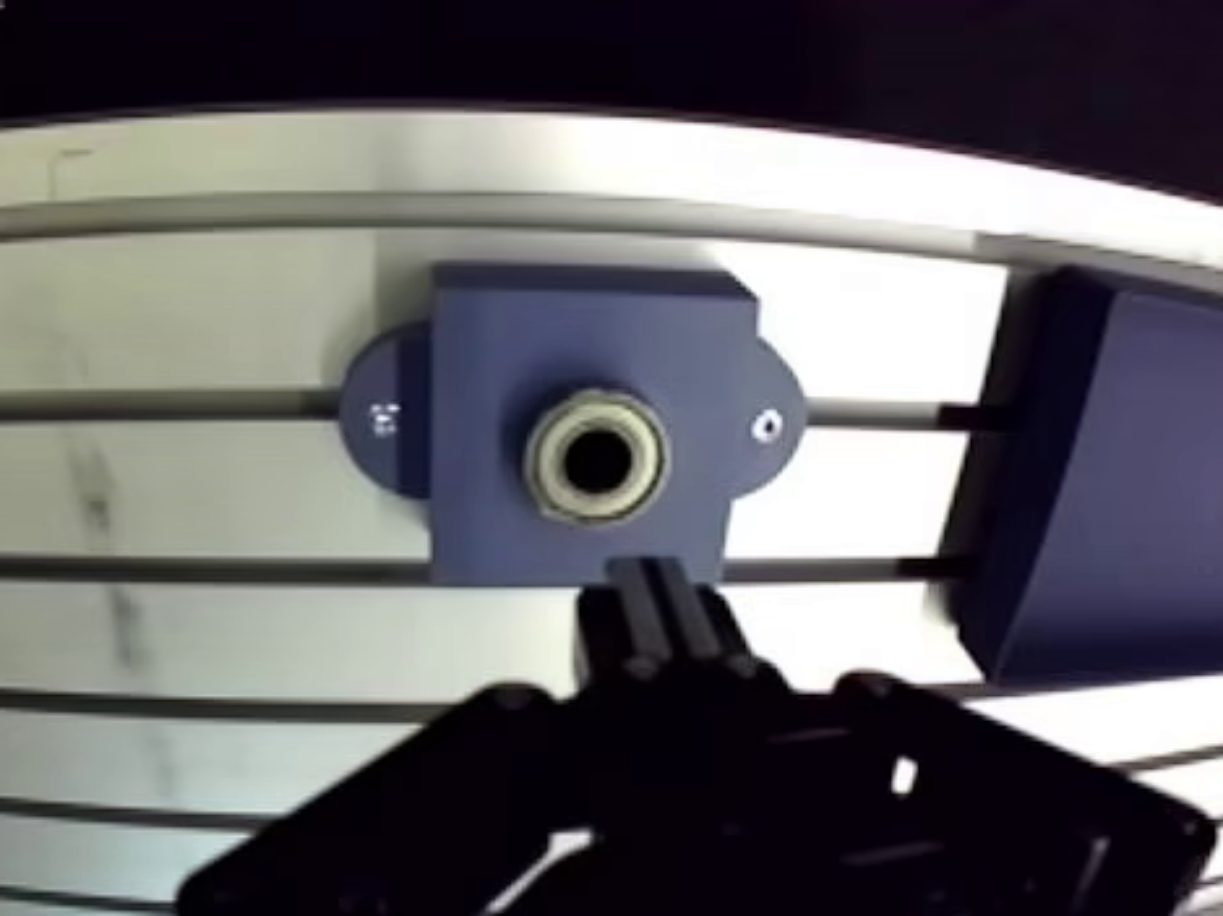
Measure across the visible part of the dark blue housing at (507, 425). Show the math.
Actual size ≈ 11.9 cm
Endpoints: (340, 425), (807, 425)
Apparent size = 807 - 340 = 467 px
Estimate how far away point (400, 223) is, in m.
0.235
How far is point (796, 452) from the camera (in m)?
0.264
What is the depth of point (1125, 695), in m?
0.316
